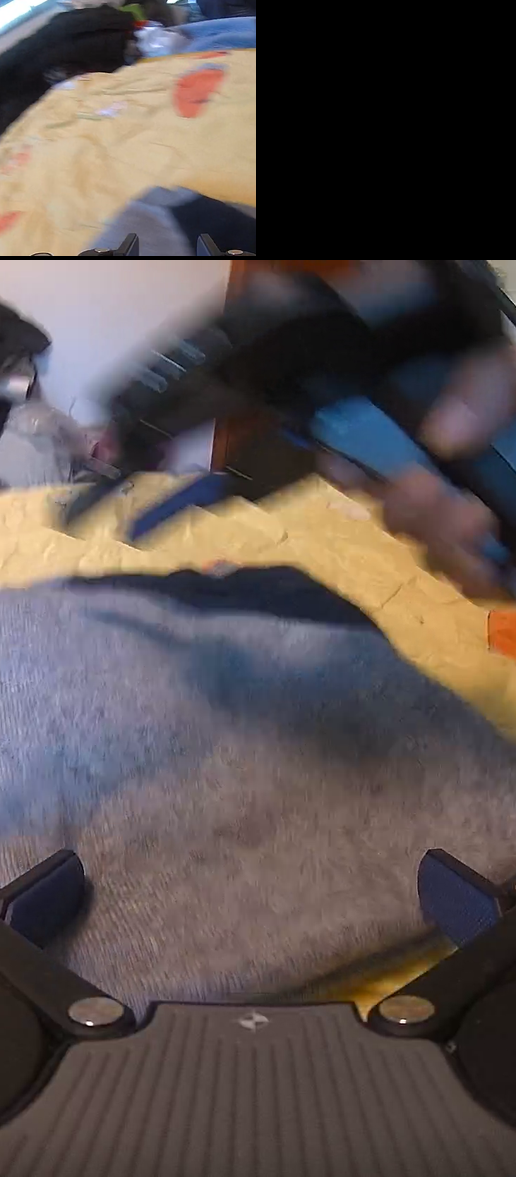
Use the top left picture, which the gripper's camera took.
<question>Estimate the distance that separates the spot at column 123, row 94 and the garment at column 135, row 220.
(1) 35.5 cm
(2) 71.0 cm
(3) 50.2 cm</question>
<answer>(1)</answer>
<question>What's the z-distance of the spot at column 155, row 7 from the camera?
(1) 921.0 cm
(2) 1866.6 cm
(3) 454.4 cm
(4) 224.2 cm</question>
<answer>(4)</answer>
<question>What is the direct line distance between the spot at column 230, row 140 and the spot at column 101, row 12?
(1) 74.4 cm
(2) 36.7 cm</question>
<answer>(1)</answer>
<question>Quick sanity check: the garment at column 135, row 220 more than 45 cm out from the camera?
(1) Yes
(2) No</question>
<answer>(2)</answer>
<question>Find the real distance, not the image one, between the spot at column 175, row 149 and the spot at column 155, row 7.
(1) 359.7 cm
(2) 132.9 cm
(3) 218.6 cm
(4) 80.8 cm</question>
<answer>(3)</answer>
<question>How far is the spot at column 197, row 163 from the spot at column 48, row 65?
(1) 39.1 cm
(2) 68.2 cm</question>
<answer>(2)</answer>
